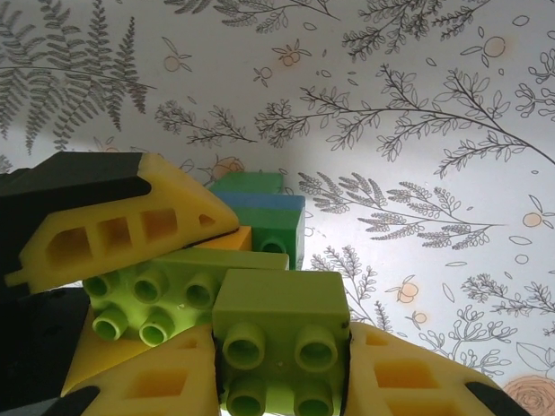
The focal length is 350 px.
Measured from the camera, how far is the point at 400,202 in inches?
7.52

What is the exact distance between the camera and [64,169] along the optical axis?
0.330ft

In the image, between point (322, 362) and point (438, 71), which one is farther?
point (438, 71)

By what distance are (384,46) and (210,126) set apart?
99mm

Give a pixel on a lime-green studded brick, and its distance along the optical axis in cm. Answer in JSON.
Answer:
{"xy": [158, 296], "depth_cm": 10.2}

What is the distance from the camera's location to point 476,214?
0.611 feet

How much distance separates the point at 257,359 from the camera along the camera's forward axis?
0.08 meters

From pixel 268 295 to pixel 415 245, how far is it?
0.452 ft

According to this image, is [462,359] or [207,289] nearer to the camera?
[207,289]

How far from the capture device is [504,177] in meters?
0.18

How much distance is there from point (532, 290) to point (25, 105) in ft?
1.03

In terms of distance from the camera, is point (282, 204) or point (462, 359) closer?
point (282, 204)

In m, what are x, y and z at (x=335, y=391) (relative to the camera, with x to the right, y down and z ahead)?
(0.014, 0.044, 0.082)

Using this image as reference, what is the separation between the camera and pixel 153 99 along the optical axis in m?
0.20

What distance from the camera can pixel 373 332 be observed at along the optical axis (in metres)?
0.08

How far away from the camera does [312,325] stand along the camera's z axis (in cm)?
7.9

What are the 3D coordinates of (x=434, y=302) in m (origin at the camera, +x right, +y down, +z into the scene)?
(0.092, 0.056, 0.206)
